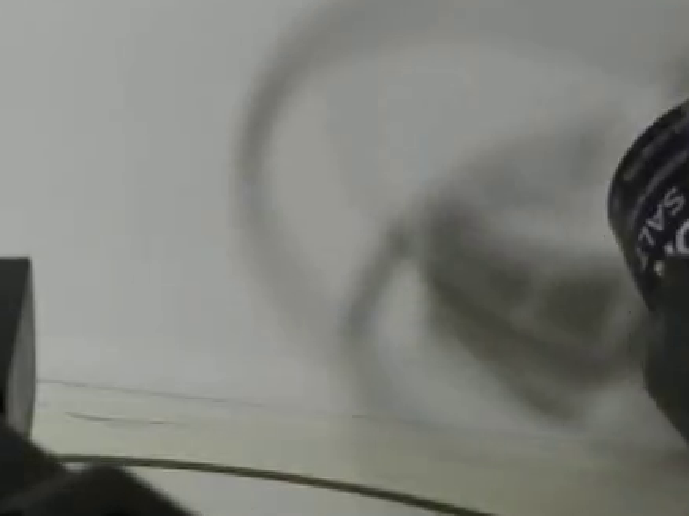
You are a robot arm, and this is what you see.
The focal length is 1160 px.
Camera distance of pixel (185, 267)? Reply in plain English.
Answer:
Pixel (185, 267) sits about 40.1 cm away.
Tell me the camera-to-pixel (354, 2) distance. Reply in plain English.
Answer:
Its depth is about 33.9 cm.
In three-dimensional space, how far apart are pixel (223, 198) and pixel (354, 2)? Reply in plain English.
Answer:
That's roughly 8.2 cm.
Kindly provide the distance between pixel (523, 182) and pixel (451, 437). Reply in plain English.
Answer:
Roughly 12.1 cm in a straight line.
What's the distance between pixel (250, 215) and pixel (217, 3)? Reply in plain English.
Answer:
Estimated: 8.1 cm.
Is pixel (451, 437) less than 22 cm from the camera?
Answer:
no
